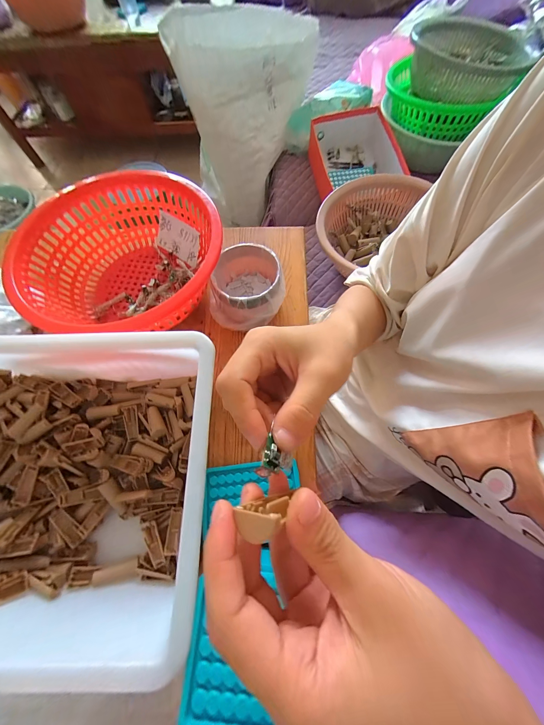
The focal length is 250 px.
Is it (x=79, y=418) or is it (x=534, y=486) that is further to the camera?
(x=79, y=418)

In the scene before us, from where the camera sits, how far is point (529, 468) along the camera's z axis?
149 millimetres

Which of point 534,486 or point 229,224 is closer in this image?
point 534,486

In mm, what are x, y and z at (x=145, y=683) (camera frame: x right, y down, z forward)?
(-100, 254, 196)

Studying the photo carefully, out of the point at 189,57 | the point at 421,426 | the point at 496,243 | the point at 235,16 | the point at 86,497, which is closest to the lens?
the point at 496,243

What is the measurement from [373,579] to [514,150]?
26.3cm

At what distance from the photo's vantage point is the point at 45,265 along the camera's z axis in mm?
422

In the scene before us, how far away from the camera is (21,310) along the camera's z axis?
338 millimetres

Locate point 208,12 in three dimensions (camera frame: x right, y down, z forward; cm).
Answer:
(-13.7, -75.9, 53.6)

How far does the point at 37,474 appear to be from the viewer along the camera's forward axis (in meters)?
0.33

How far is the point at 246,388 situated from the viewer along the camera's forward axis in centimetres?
12.7

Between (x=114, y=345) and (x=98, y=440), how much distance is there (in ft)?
0.44

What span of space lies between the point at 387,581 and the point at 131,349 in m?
0.34

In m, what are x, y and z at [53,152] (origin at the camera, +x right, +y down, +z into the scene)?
(-1.248, -1.201, 1.414)

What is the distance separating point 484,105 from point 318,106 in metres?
0.39

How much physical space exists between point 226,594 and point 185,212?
1.804ft

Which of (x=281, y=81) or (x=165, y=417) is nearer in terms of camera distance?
(x=165, y=417)

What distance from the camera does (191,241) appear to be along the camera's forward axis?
0.49 m

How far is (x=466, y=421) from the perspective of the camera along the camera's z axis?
0.659 feet

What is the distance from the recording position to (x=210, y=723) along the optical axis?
191 mm

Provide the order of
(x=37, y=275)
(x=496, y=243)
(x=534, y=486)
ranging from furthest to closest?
(x=37, y=275), (x=496, y=243), (x=534, y=486)

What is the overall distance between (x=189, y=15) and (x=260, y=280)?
2.012 ft

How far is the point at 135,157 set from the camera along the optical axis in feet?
5.26
